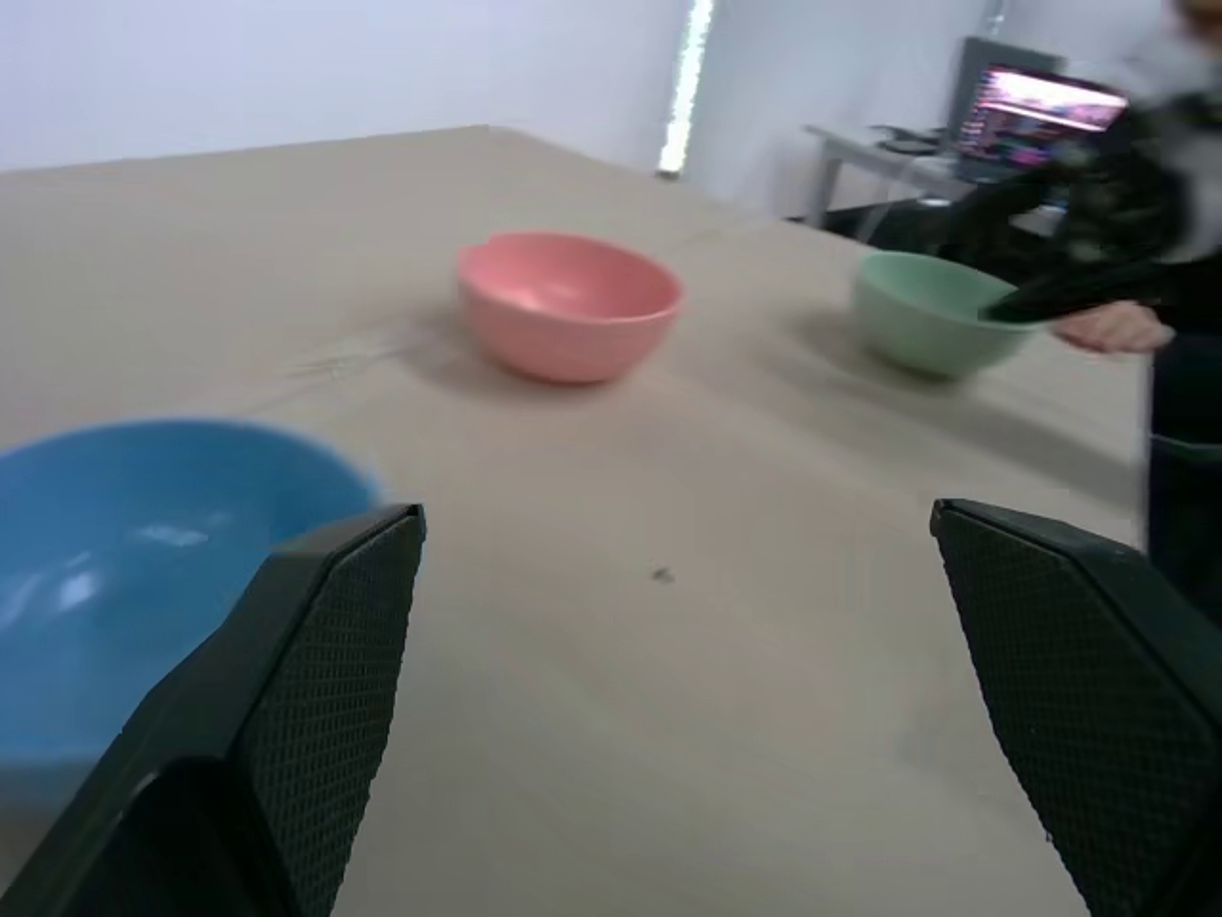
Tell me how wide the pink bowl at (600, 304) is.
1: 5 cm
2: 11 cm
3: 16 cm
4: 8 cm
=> 2
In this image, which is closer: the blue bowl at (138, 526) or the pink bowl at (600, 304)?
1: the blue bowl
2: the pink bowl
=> 1
